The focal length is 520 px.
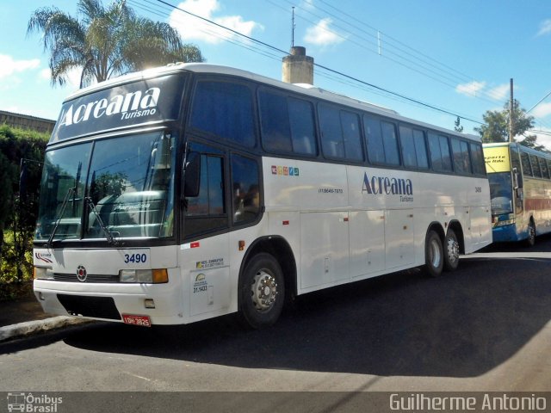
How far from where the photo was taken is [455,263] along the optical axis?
503 inches

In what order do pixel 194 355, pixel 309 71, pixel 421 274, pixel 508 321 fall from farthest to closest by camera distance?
pixel 309 71, pixel 421 274, pixel 508 321, pixel 194 355

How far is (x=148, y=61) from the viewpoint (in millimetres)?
18141

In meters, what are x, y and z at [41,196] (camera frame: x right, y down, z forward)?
(-3.04, -0.13, 6.77)

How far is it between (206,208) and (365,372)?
2.55 m

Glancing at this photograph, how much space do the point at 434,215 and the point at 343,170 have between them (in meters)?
4.01

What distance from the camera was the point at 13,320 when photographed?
24.2 ft

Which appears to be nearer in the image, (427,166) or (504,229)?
(427,166)

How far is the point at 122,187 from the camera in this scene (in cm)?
594

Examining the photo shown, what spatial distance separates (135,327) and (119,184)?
2.42 m

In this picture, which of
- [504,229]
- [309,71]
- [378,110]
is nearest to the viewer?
[378,110]

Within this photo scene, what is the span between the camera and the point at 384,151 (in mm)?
10133

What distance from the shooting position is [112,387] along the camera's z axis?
15.9ft

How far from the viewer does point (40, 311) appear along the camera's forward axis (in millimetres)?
7945

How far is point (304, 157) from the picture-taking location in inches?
311

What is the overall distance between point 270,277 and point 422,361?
233 centimetres

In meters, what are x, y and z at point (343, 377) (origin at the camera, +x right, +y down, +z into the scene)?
(0.67, 1.68, 5.13)

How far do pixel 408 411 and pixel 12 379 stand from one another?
3.79m

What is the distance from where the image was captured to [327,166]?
8.38 m

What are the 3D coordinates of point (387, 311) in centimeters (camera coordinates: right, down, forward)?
(175, 163, 811)

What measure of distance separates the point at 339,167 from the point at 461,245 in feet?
19.5

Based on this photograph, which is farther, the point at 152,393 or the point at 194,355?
the point at 194,355
